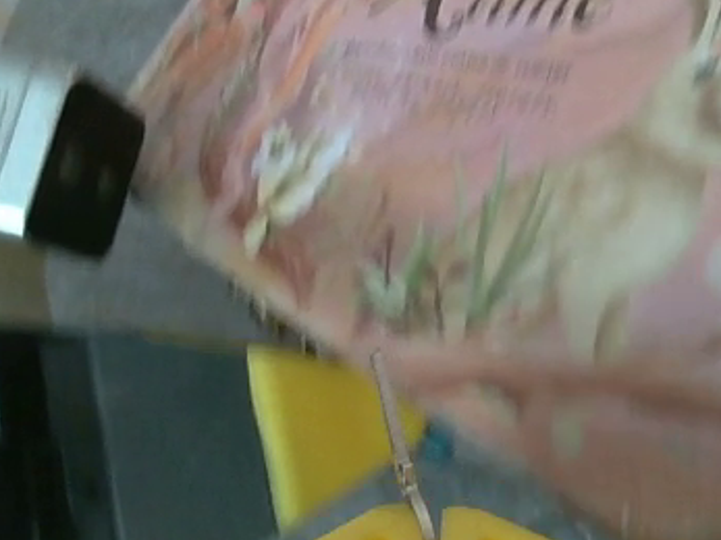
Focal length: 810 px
The direct distance between the surface at column 221, row 129 and the surface at column 695, row 449 works out to 0.16 m.
Looking through the camera, the surface at column 321, row 285 is about 0.18 m away.
From the camera's viewpoint, the farther of the surface at column 221, row 129 and the surface at column 372, row 528 is the surface at column 221, row 129.
In camera coordinates, the surface at column 109, row 175 has a depth of 0.22 m.
Of the surface at column 695, row 449 and the surface at column 508, row 96, the one sitting further away is the surface at column 508, row 96.
Between the surface at column 321, row 285 and the surface at column 601, row 252, the distance is 0.06 m.
